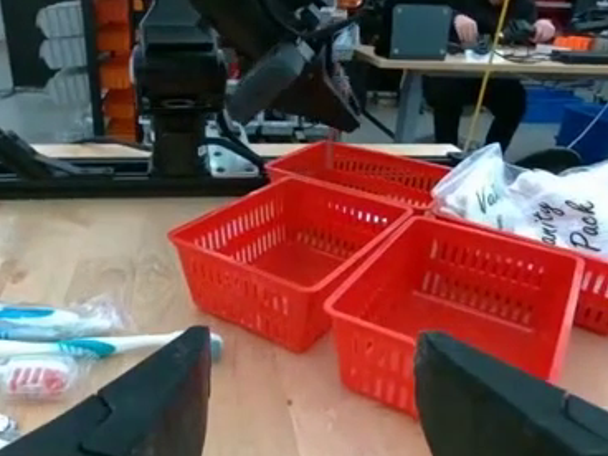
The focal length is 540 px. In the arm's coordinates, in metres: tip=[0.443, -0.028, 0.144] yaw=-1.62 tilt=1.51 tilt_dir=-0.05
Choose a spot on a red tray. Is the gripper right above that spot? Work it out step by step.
Red tray: pixel (271, 251)
Where the gripper would land: below the picture
Error right in the picture ≈ 0.004 m
Error up in the picture ≈ 0.316 m
Picture right, in the arm's axes = (cos(yaw), sin(yaw)) = (cos(-1.62), sin(-1.62)) = (-0.049, -0.999)
Picture up, in the arm's axes = (-sin(yaw), cos(yaw)) = (0.999, -0.049)
Move = error right · picture right + error up · picture up = 0.004 · (-0.049, -0.999) + 0.316 · (0.999, -0.049) = (0.315, -0.019) m
New position = tip + move = (0.443, -0.028) + (0.315, -0.019) = (0.758, -0.047) m
Distance to move = √(0.315² + (-0.019)²) = 0.316 m
Lined up (within 0.02 m)? 0.316 ≥ 0.02, so no
